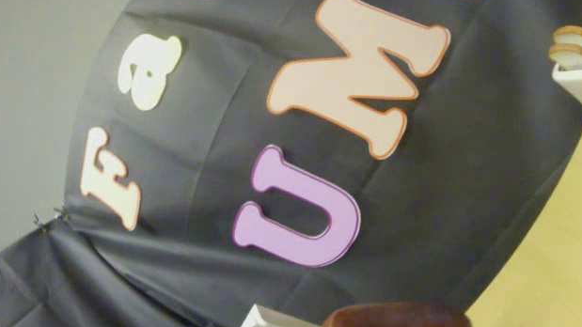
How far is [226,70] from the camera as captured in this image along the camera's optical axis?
673 millimetres

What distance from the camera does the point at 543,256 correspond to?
14.96 inches

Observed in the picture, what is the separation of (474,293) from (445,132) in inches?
17.99

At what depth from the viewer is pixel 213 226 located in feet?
2.406

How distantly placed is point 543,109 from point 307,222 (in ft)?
2.055

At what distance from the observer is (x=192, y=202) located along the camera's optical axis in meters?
0.730

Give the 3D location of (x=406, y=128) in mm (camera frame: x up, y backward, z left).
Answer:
(89, -586, -234)

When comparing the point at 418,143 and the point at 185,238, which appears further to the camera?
the point at 185,238

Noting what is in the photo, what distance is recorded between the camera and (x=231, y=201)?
0.709 meters

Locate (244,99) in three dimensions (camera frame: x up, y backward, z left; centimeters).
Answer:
(16.7, -66.4, 10.6)

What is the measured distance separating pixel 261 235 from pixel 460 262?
479 millimetres

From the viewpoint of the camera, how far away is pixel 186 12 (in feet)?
2.307

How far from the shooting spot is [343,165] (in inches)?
24.73

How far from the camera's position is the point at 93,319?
1.929ft

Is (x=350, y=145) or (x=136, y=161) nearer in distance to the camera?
(x=350, y=145)

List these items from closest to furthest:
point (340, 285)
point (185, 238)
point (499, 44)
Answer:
point (499, 44), point (340, 285), point (185, 238)

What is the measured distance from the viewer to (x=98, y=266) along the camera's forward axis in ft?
2.469

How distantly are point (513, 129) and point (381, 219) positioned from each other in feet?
1.248

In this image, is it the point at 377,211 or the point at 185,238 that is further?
the point at 185,238

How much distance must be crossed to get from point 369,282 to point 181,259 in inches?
20.04

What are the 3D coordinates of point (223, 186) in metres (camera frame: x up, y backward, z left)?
(-0.058, -0.706, 0.162)

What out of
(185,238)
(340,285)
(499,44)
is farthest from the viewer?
(185,238)

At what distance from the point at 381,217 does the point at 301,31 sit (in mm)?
509
